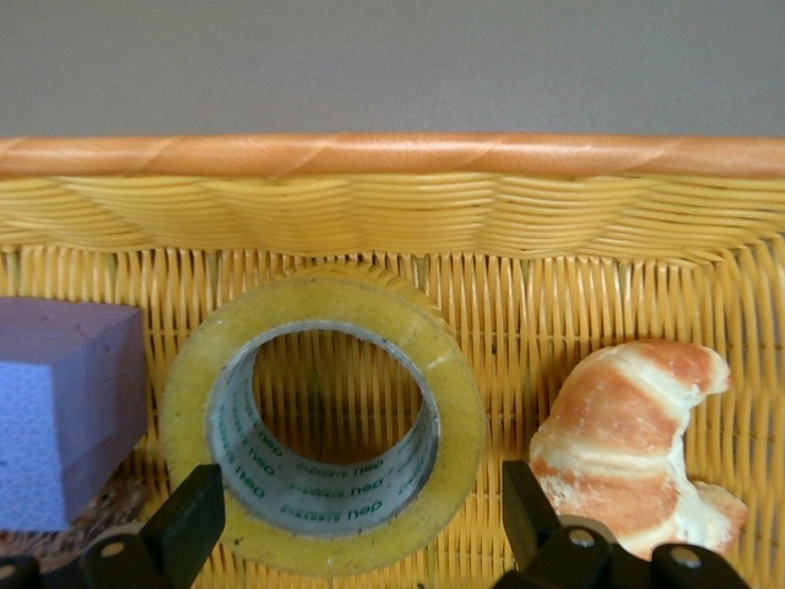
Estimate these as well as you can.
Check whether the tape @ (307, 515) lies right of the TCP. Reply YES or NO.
NO
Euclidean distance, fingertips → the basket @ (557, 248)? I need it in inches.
Around 4.4 in, I'd say.
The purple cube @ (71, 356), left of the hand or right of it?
Left, that's it.
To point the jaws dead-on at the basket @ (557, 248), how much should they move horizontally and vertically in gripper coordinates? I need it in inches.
You'd move 3.0 in right and 3.0 in up.
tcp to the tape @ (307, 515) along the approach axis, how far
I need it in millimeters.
Still 10 mm.
